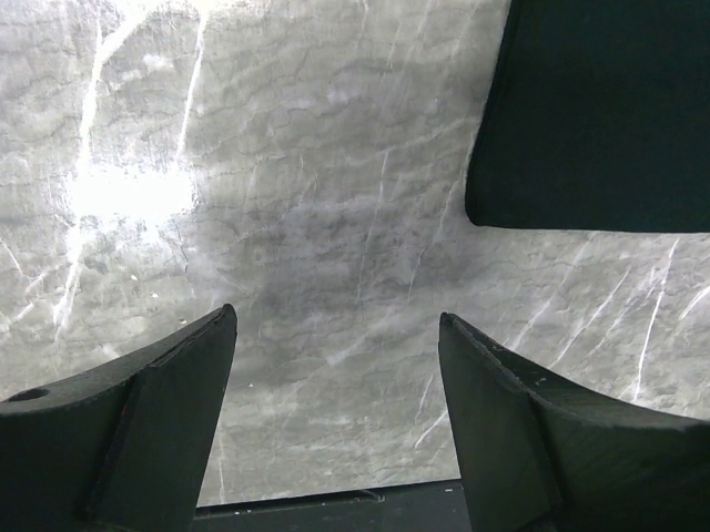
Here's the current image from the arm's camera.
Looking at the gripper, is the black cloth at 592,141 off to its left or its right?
right
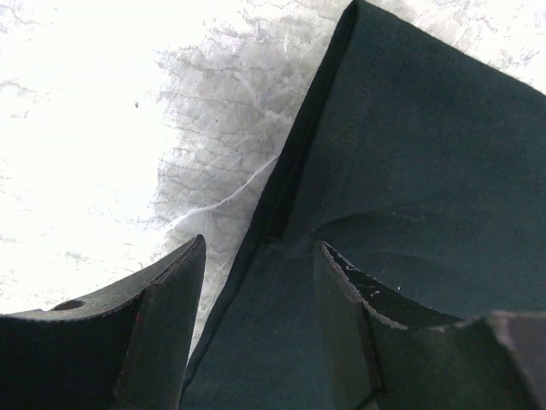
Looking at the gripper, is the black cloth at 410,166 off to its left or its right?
right
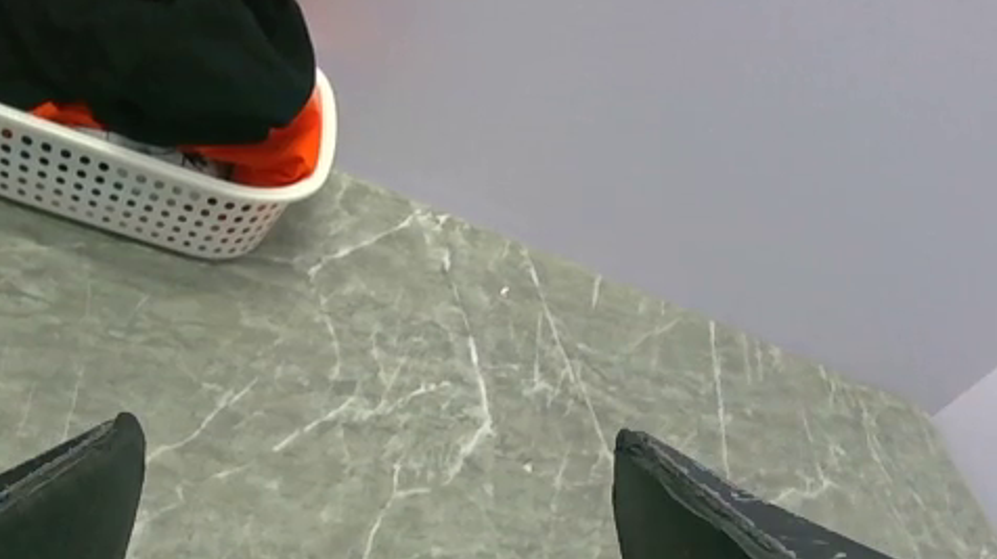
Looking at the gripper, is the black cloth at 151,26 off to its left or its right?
left
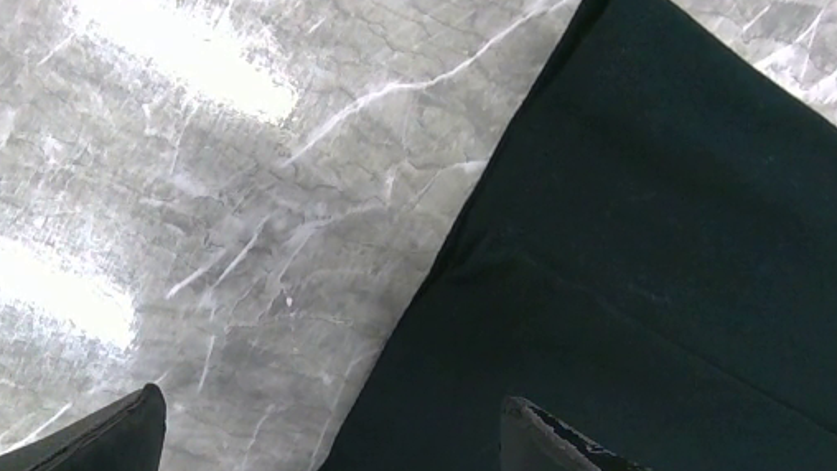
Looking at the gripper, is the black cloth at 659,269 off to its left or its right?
right
